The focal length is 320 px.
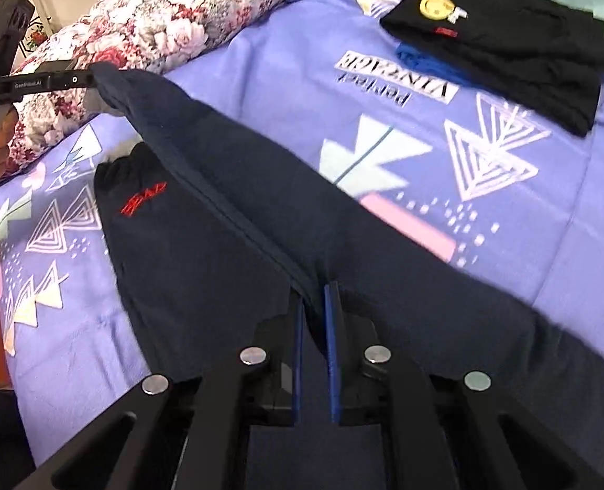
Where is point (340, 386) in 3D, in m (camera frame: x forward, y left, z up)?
(0.074, -0.009, -0.035)

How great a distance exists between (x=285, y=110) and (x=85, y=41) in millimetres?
430

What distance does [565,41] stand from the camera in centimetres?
20.1

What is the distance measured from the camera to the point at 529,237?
0.716 feet

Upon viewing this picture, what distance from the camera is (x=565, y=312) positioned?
7.11 inches

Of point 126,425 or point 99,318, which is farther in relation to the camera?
point 99,318

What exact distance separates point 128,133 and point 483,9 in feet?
1.661

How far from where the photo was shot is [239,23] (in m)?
0.505

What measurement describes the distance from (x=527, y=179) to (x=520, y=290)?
111 mm

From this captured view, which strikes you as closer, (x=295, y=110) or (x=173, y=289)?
(x=173, y=289)

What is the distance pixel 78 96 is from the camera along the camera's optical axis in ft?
1.317

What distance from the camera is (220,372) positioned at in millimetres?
76

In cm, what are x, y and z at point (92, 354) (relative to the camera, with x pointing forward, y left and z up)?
(21.7, 17.4, -9.6)

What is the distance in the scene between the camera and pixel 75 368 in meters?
0.207

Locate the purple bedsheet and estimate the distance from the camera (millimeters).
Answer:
(556,205), 221 millimeters

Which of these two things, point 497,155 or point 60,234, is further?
point 60,234

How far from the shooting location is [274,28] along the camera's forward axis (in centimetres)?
47.1

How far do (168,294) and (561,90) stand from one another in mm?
426
